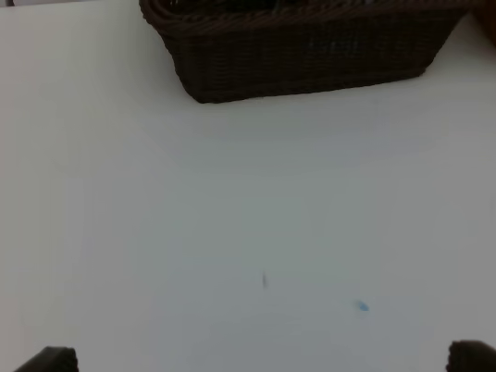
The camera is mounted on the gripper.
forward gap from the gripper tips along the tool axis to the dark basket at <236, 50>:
411mm
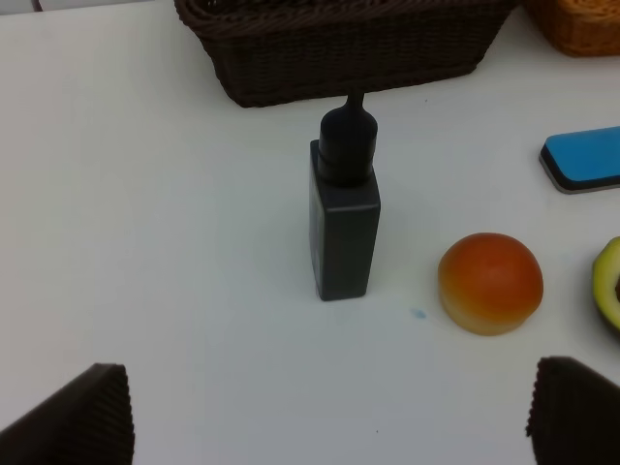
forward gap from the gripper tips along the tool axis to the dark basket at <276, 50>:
410mm
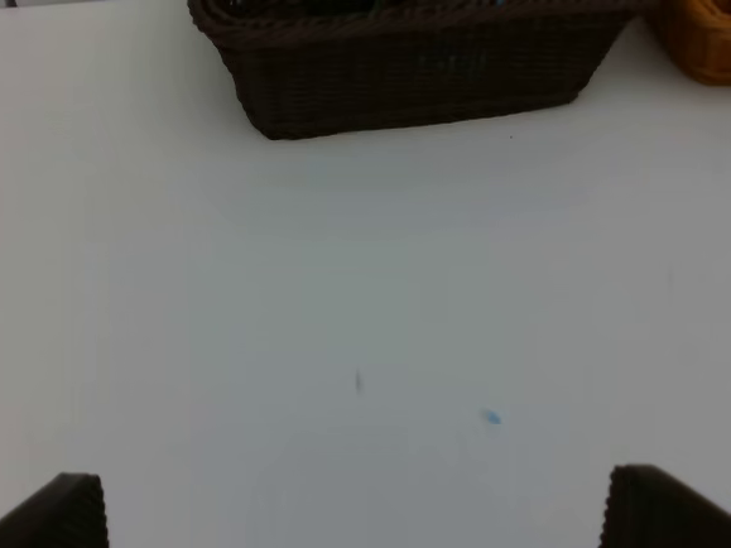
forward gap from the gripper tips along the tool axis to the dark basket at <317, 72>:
413mm
